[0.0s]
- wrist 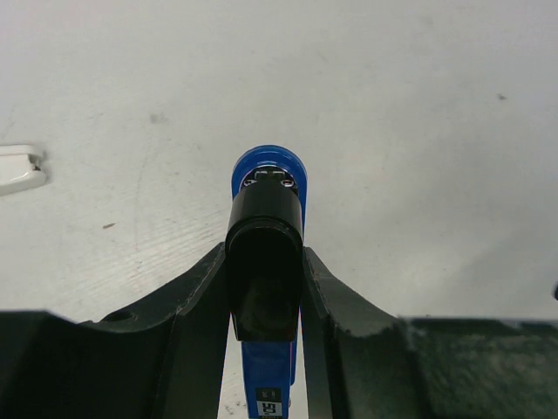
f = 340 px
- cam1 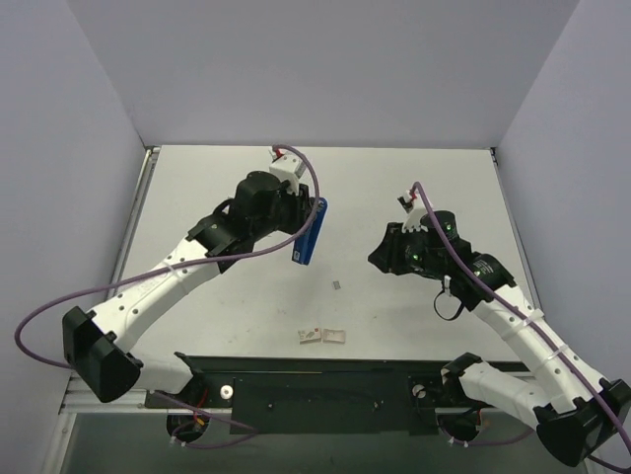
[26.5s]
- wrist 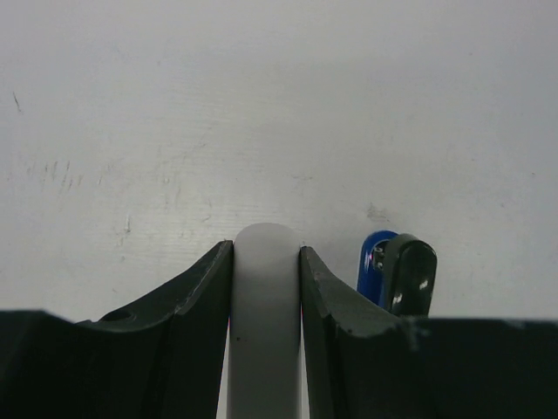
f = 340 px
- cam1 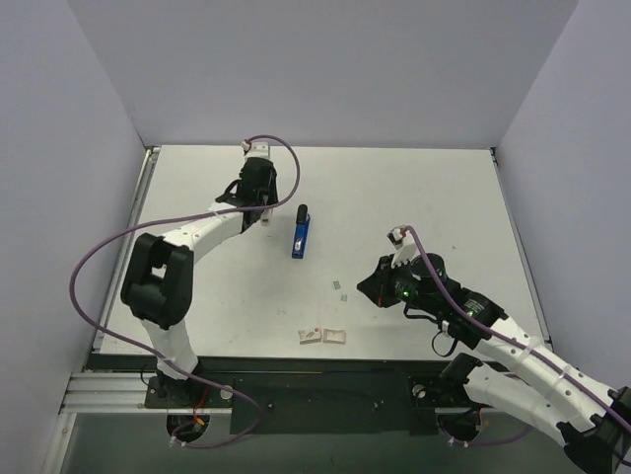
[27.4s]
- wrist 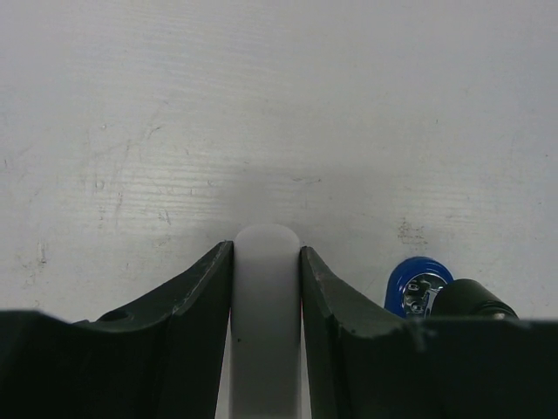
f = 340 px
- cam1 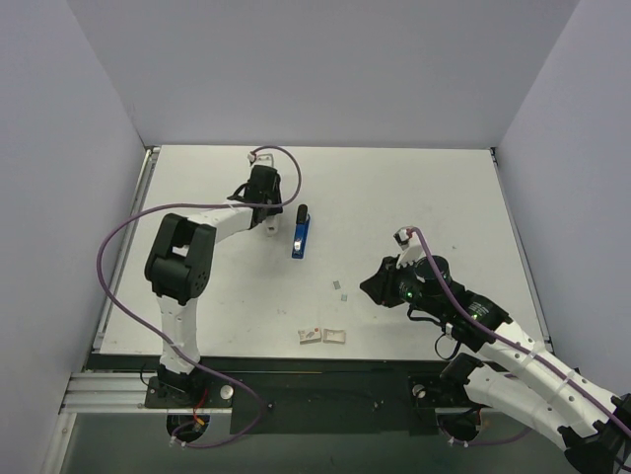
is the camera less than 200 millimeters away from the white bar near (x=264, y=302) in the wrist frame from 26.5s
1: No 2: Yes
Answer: 2
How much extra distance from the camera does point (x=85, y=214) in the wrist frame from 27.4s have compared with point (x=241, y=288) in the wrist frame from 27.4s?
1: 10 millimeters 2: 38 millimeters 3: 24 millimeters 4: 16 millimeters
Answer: 2
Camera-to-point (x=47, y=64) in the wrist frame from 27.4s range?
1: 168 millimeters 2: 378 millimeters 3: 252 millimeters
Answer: 1
